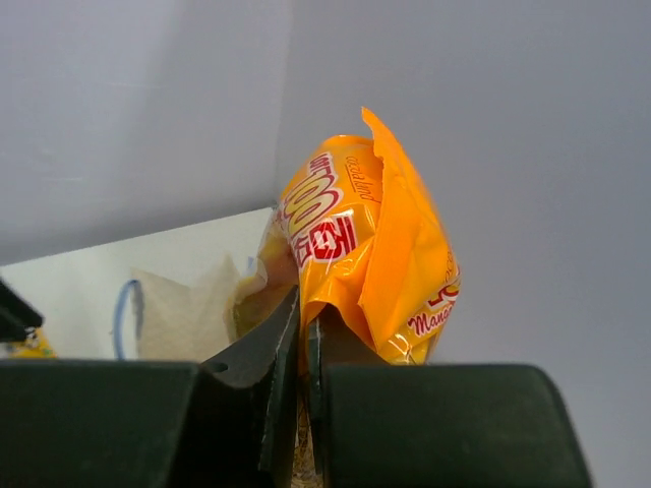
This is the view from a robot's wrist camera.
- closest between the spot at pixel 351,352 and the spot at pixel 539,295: The spot at pixel 351,352.
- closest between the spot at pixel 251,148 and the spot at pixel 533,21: The spot at pixel 533,21.
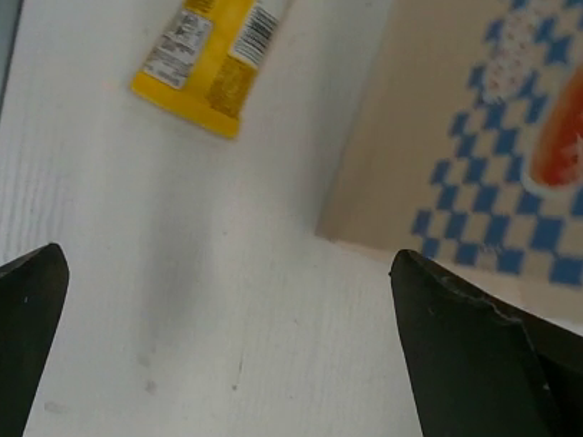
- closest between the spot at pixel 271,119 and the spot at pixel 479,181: The spot at pixel 479,181.
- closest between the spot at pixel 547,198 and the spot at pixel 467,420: The spot at pixel 467,420.
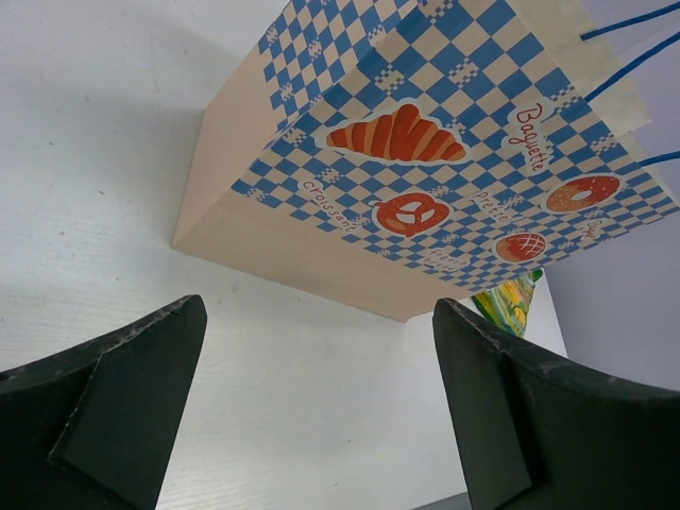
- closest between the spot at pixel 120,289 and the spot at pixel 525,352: The spot at pixel 525,352.
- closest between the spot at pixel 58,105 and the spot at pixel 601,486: The spot at pixel 601,486.
